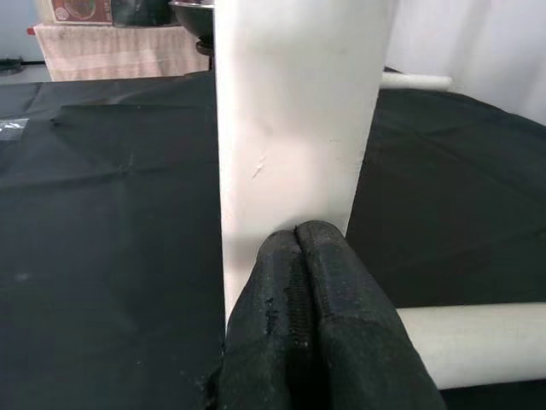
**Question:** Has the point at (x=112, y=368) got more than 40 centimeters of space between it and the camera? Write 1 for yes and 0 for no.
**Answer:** 0

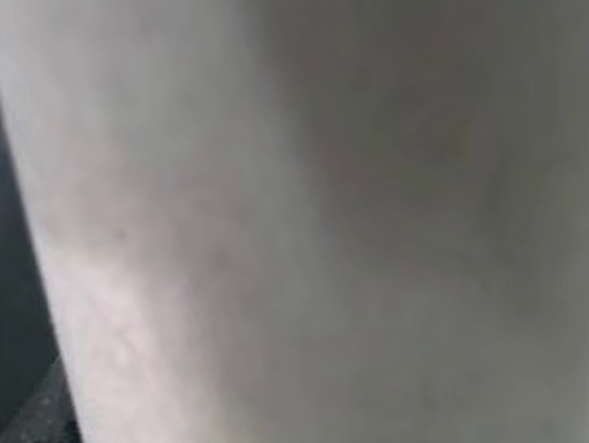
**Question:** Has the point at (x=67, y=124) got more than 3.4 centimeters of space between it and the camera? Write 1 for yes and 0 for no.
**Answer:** 1

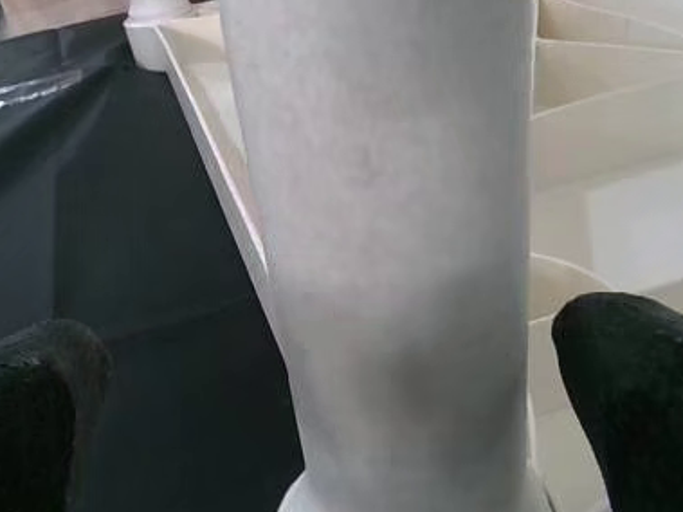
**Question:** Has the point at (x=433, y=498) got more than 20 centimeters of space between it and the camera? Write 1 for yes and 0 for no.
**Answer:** 0

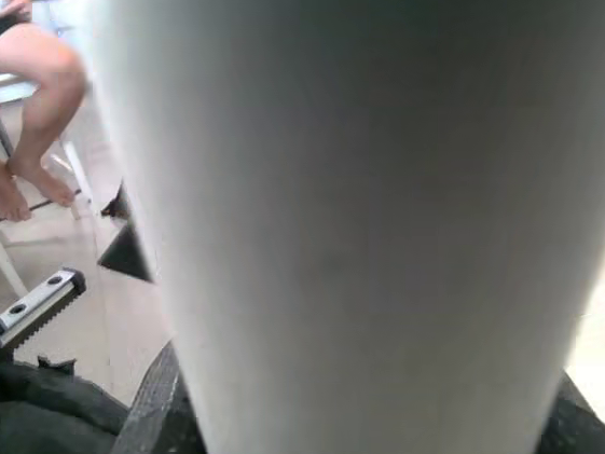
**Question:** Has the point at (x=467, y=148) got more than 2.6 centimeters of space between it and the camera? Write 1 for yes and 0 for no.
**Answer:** 1

